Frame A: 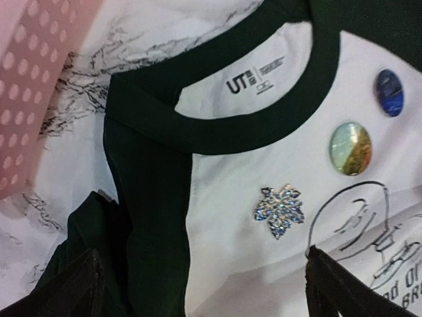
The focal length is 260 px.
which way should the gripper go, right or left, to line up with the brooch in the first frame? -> right
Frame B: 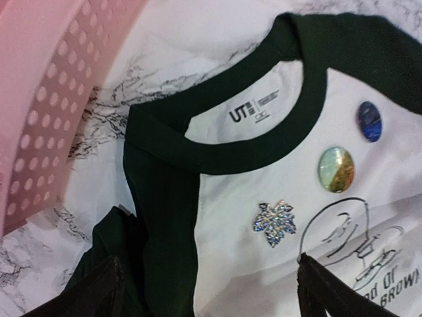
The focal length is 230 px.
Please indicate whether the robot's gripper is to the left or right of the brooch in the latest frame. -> left
